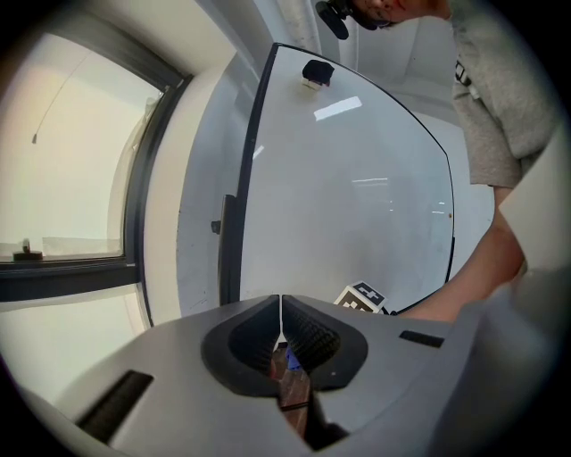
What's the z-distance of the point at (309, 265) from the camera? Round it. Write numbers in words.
twenty-nine centimetres
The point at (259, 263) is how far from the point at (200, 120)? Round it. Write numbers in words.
forty-three centimetres
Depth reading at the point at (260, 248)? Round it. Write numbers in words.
twenty-six centimetres
